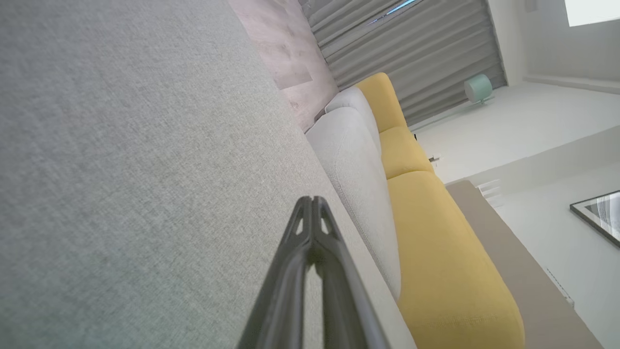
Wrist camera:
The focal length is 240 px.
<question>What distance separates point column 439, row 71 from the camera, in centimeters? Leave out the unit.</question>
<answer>314.6</answer>
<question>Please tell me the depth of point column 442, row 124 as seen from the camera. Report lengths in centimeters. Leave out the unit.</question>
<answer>296.8</answer>
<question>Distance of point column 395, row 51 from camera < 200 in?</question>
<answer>Yes.</answer>
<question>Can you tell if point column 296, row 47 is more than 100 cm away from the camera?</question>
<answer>Yes.</answer>
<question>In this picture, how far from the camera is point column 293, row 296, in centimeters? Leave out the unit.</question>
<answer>6.2</answer>
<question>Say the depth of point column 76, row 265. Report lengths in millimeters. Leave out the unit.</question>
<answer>91</answer>
